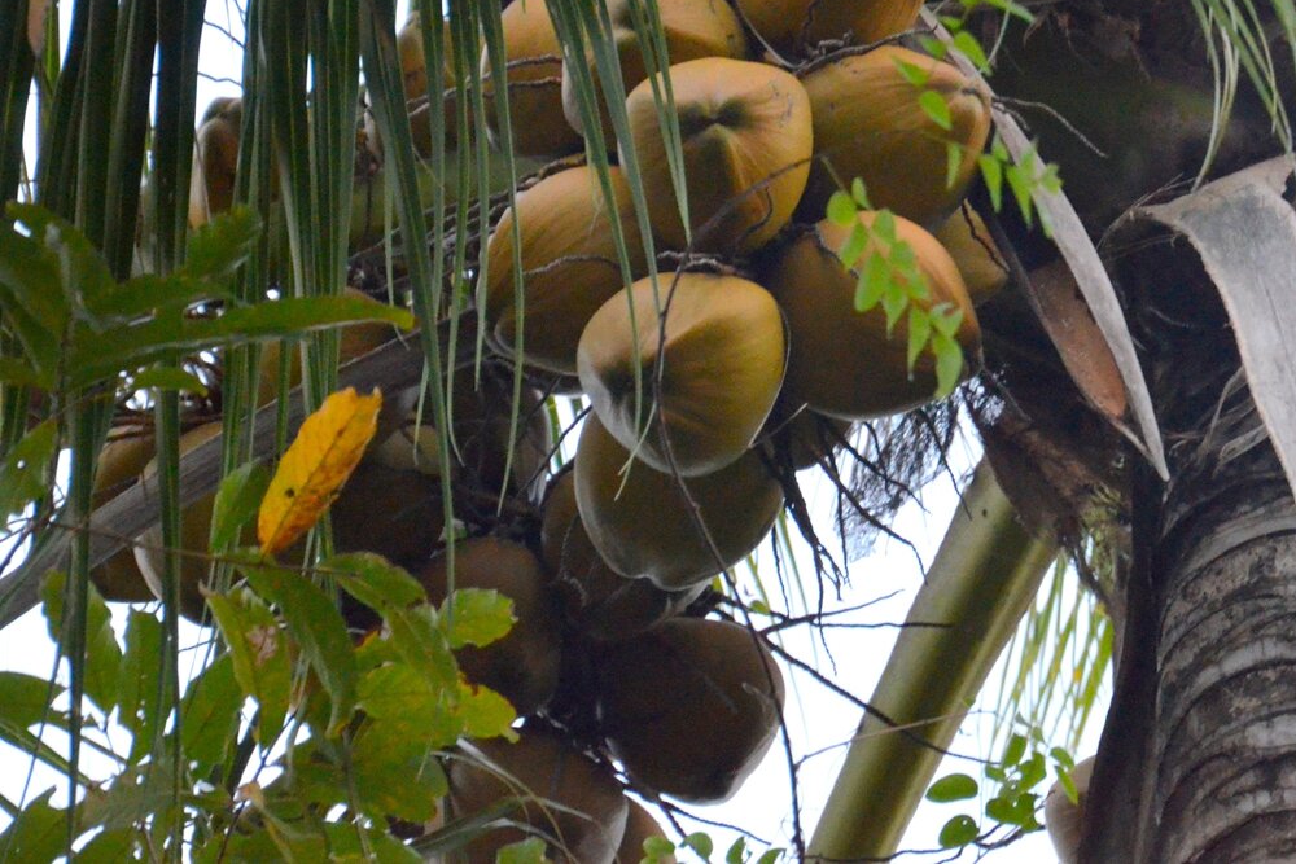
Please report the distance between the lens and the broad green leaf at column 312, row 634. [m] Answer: Approximately 2.20 metres
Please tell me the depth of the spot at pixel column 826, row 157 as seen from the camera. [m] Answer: Approximately 2.66 metres
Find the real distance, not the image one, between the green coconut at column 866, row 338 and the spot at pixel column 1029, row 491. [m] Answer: Approximately 0.57 metres
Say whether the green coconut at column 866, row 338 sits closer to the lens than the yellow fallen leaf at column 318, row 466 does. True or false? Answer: False
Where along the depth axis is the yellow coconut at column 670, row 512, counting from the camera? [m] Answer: Approximately 2.68 metres
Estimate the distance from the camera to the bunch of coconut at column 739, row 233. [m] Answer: Approximately 2.63 metres
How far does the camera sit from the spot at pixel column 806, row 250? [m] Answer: Approximately 2.65 metres
